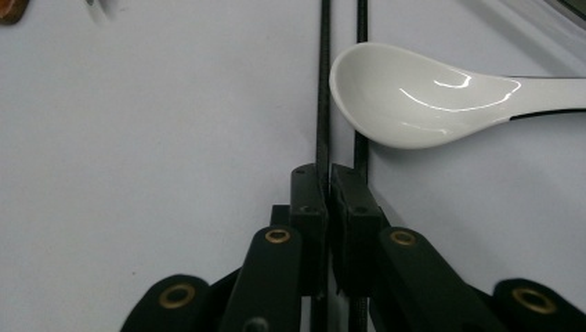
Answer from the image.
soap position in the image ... not in view
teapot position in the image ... not in frame
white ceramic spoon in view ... 1
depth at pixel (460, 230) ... 108 millimeters
